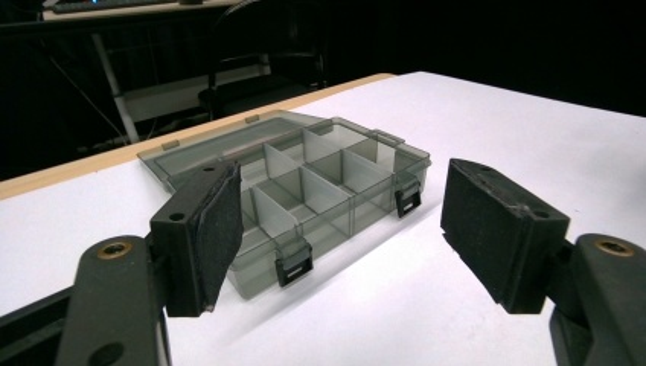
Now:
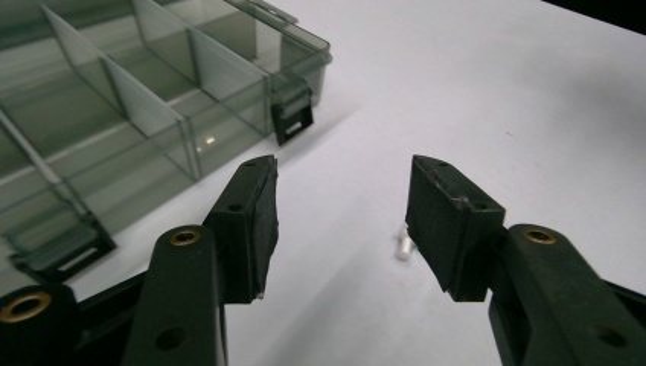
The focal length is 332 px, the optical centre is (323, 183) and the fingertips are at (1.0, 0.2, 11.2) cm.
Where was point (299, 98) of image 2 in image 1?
[412, 187]
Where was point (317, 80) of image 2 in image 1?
[422, 176]
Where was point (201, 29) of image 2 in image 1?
[349, 149]
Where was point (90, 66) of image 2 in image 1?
[293, 171]
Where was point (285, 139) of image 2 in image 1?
[403, 213]
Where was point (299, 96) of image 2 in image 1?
[412, 186]
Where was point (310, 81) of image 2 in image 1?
[418, 177]
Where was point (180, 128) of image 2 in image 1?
[349, 202]
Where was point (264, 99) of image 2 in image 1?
[390, 188]
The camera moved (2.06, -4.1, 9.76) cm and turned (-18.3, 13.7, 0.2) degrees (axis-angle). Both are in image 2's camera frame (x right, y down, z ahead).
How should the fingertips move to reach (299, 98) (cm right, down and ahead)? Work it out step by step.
In image 1: (412, 187)
Lens distortion: small
Corrected for the turn = (412, 187) rotated by (18.3, -13.7, -0.2) degrees = (332, 79)
Parallax in x = 332 - 299 = 33 px
Pixels from centre = 332 - 323 = 9 px
Depth = (focal length * move right - pixels from centre * move ahead) / parallax = (332 * 2.06 - 9 * 9.76) / 33 = (683.92 - 87.84) / 33 = 596.08 / 33 = 18.1 cm
Right of the camera = (x - centre x) * depth / focal length = (299 - 323) * 18.1 / 332 = -1.3 cm
Down from the camera = (y - centre y) * depth / focal length = (98 - 183) * 18.1 / 332 = -4.6 cm
Offset = (right, down, depth) - fingertips = (-1.3, -4.6, 18.1) - (1.0, 0.2, 11.2) = (-2.3, -4.8, 6.9) cm
Between the fingers? no
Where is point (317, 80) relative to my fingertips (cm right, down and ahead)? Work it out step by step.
In image 1: (422, 176)
Lens distortion: small
Corrected for the turn = (422, 176) rotated by (18.3, -13.7, -0.2) degrees = (342, 67)
Parallax in x = 342 - 317 = 25 px
Pixels from centre = 342 - 323 = 19 px
Depth = (focal length * move right - pixels from centre * move ahead) / parallax = (332 * 2.06 - 19 * 9.76) / 25 = (683.92 - 185.44) / 25 = 498.48 / 25 = 19.9 cm
Right of the camera = (x - centre x) * depth / focal length = (317 - 323) * 19.9 / 332 = -0.4 cm
Down from the camera = (y - centre y) * depth / focal length = (80 - 183) * 19.9 / 332 = -6.2 cm
Offset = (right, down, depth) - fingertips = (-0.4, -6.2, 19.9) - (1.0, 0.2, 11.2) = (-1.4, -6.4, 8.7) cm
Between the fingers? no
